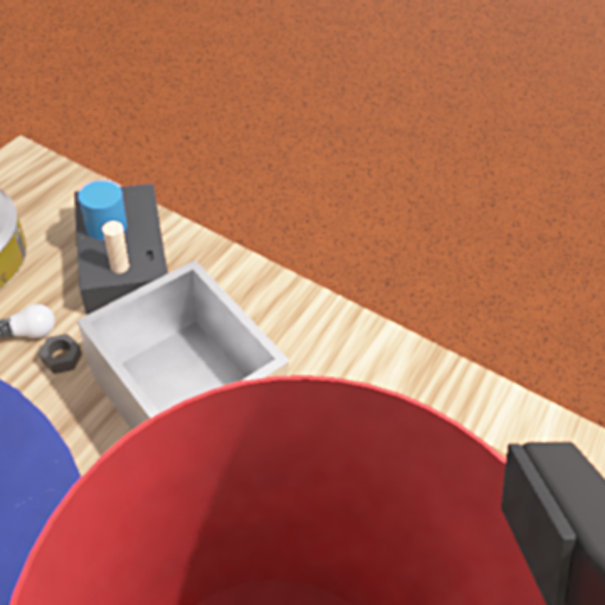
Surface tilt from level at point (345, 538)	88 deg
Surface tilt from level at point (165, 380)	0 deg
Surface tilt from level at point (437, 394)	0 deg
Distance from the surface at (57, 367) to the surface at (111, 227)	83 mm
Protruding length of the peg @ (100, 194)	27 mm
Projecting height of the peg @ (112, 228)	32 mm
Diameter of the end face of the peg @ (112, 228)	10 mm
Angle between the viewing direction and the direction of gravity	39 deg
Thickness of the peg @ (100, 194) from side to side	24 mm
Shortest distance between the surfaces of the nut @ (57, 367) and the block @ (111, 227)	21 mm
